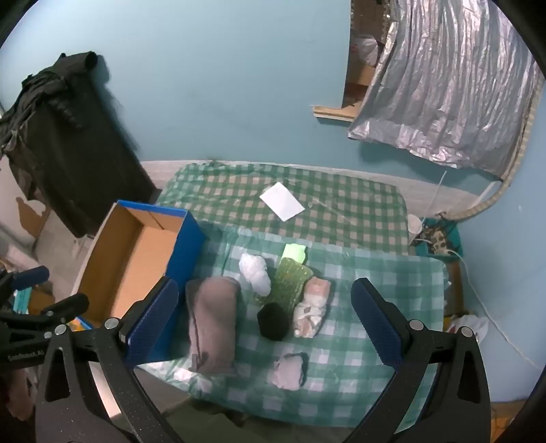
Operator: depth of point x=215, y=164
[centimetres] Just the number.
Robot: 103.3
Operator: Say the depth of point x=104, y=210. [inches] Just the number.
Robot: 35.2
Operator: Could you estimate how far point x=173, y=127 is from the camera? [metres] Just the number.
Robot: 0.869
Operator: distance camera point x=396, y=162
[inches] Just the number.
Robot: 31.7
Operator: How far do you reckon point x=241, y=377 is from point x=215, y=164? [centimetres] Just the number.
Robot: 94.7
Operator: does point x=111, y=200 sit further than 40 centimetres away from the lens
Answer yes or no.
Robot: yes
